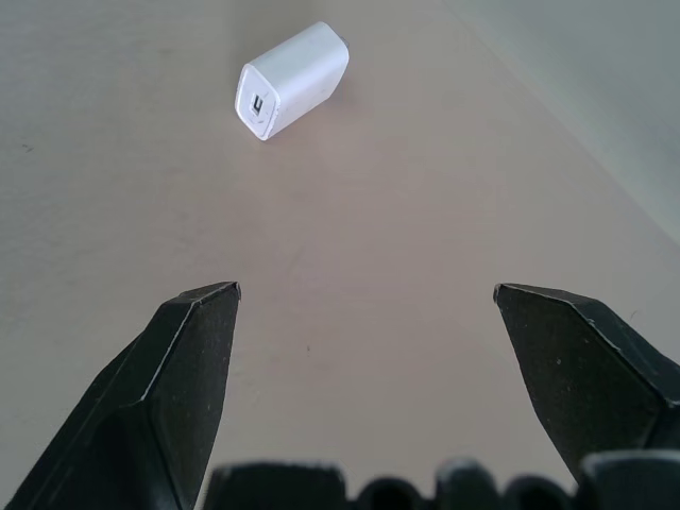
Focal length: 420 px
- Let me know the depth of the charger located at (290, 80).
- I'd estimate 17.1 cm.
- Let me know the depth of pixel (336, 336).
- I'd estimate 18.9 cm.
- Let me know the depth of pixel (340, 235).
- I'd estimate 20.4 cm.
- Let me know the depth of pixel (262, 134).
- I'd estimate 19.2 cm.
